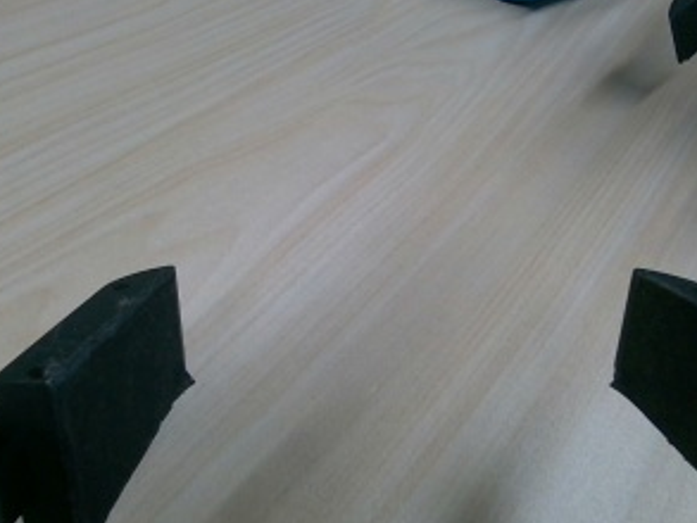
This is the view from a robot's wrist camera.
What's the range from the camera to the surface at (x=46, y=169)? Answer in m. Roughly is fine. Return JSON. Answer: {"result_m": 0.17}
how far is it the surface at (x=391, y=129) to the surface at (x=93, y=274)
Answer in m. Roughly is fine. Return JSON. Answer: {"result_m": 0.12}
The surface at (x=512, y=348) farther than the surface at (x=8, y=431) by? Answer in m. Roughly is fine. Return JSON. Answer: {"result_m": 0.08}
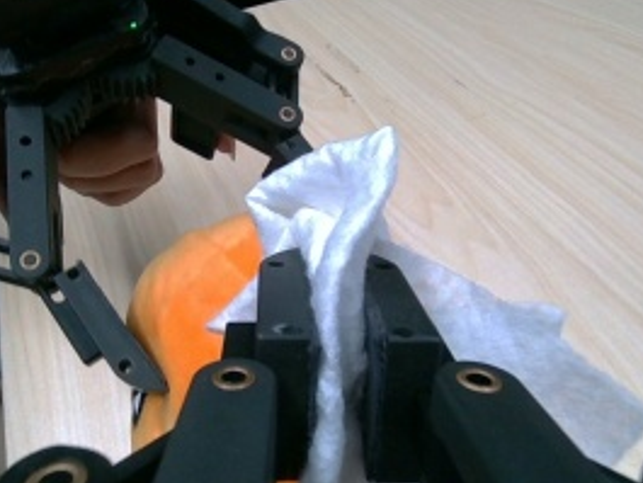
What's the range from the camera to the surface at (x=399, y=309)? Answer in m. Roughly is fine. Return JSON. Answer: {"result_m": 0.08}
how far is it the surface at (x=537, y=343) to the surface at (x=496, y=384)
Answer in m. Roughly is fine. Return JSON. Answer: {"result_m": 0.06}
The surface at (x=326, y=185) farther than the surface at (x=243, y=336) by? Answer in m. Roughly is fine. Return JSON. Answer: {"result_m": 0.04}
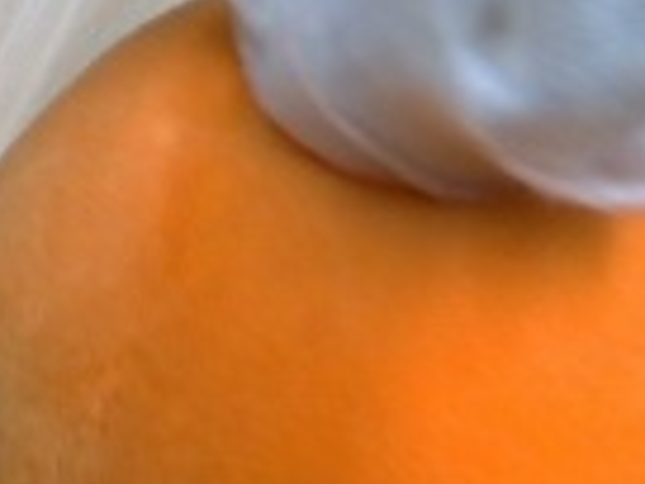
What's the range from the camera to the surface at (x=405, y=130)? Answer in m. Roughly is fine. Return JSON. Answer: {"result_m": 0.09}
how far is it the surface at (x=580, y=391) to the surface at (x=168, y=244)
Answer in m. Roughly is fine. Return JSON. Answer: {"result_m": 0.04}
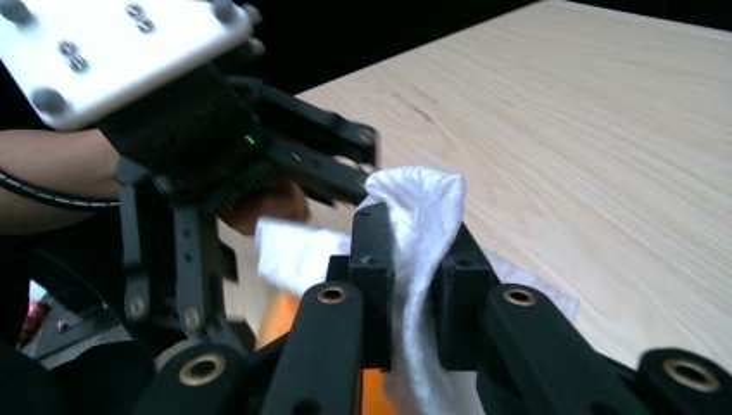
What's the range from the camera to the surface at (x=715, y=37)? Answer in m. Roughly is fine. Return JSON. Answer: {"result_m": 0.41}
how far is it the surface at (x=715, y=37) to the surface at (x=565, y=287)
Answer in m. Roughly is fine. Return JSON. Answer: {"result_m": 0.39}
